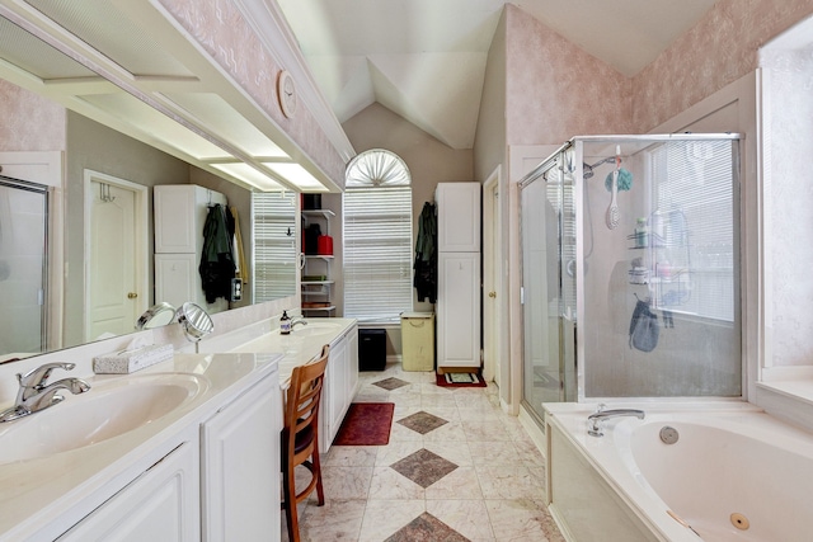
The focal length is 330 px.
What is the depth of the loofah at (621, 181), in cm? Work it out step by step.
Edge pixels: (604, 179), (633, 179)
Actual size: about 16.5 cm
Size in pixels = 633 - 604 = 29 px
Depth = focal length * actual size / size in pixels = 330 * 16.5 / 29 = 187.8 cm
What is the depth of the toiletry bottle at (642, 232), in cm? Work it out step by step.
Edge pixels: (641, 217), (641, 248)
Actual size: about 18.6 cm
Size in pixels = 248 - 217 = 31 px
Depth = focal length * actual size / size in pixels = 330 * 18.6 / 31 = 198.0 cm
